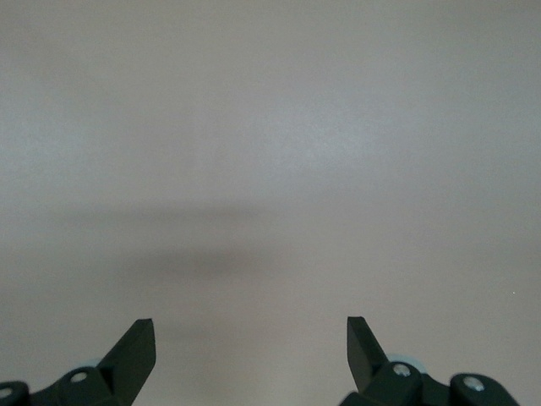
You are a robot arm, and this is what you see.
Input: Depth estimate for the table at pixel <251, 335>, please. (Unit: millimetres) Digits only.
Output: 592
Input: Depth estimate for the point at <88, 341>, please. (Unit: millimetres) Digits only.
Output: 591
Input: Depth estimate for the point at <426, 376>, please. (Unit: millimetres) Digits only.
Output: 106
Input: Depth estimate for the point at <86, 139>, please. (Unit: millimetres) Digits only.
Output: 547
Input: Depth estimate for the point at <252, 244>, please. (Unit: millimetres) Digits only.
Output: 571
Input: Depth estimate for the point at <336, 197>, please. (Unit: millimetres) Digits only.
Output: 561
